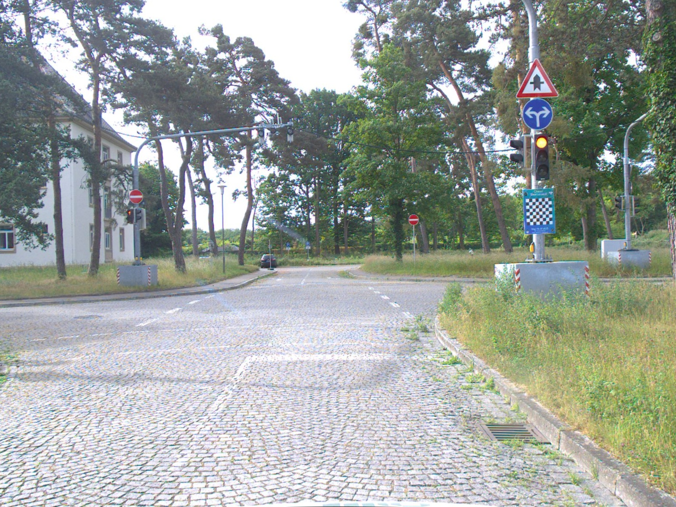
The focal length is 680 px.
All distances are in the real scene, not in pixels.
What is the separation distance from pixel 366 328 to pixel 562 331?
198 inches

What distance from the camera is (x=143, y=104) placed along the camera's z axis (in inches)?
1236

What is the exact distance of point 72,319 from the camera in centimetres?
1805

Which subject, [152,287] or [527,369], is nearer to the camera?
[527,369]

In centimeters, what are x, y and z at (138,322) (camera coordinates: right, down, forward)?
(-483, 158, 1657)

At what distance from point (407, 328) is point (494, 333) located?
355 centimetres

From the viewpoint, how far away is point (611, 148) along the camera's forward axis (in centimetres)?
4553

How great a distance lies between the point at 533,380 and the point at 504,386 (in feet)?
1.32

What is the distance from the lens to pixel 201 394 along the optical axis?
24.6ft

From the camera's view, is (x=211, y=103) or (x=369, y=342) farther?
(x=211, y=103)

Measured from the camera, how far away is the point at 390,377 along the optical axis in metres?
8.36

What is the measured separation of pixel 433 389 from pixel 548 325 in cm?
199

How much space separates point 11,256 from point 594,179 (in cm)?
4270

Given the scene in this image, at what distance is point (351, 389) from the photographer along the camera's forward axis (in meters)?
7.62

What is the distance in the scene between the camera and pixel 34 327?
54.5 feet

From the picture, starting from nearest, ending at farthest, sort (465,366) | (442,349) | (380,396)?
1. (380,396)
2. (465,366)
3. (442,349)

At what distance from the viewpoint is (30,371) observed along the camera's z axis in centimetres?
1056

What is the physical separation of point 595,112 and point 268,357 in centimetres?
3490

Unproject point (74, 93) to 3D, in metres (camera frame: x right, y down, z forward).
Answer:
(-12.37, -7.17, 32.03)

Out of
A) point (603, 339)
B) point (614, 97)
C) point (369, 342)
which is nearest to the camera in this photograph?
point (603, 339)

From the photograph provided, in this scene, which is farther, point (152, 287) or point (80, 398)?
point (152, 287)

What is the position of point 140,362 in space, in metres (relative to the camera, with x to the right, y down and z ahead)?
(-2.95, 1.56, 10.24)

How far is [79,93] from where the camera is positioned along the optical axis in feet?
105
